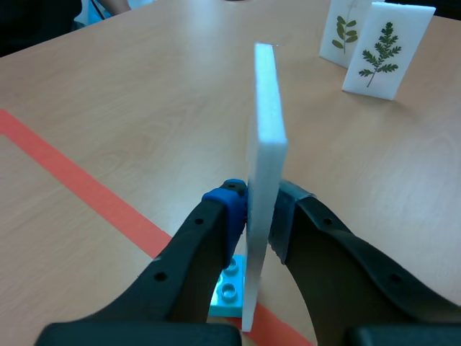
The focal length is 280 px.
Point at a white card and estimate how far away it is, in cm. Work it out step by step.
Position in the image: (394, 28)
Edge pixels: (359, 38), (412, 57)
Size in pixels = sqrt((412 - 359)**2 + (57 - 38)**2) = 56 px
Real size ~ 5.6 cm
Distance from the camera = focal length * real size / size in pixels = 280 * 5.6 / 56 = 28.0 cm
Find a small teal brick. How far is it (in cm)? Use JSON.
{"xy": [226, 304], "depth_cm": 14.8}
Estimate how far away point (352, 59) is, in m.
0.304
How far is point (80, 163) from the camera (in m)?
0.239
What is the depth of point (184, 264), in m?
0.070
